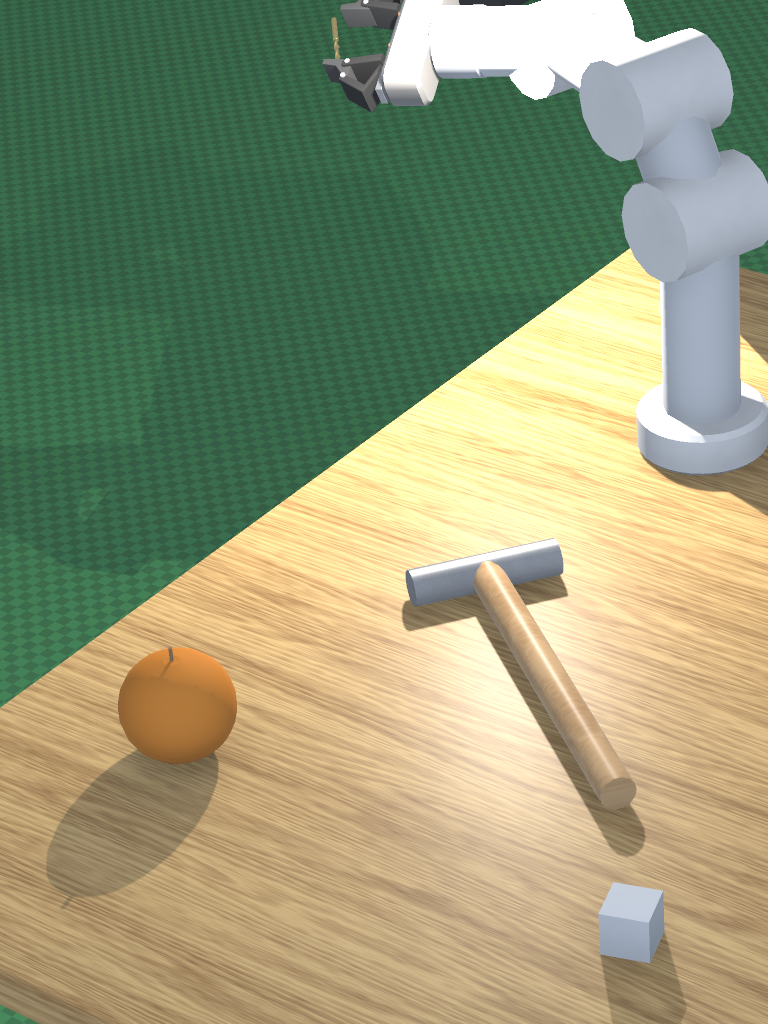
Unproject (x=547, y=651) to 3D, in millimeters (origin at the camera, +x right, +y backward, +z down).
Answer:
(111, -2076, 95)

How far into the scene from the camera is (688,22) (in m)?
4.610

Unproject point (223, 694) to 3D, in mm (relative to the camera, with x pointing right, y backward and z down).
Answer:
(-105, -2010, 120)

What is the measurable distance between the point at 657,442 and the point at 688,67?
0.938 ft

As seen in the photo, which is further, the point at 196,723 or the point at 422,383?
the point at 422,383

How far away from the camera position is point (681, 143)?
2205mm

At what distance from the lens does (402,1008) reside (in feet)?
5.949

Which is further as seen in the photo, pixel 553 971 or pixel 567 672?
pixel 567 672

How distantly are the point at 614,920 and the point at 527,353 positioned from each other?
758mm

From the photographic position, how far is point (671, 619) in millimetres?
2142

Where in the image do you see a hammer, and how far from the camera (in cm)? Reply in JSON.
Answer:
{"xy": [531, 649], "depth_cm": 207.9}

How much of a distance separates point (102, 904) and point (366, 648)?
1.030ft

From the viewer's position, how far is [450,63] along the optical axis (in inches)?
99.40

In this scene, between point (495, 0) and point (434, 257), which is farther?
point (495, 0)

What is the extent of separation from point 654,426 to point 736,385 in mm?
69

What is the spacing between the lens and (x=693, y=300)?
2.244m

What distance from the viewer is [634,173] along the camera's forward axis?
13.715 ft

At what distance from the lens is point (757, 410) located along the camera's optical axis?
2.310 metres
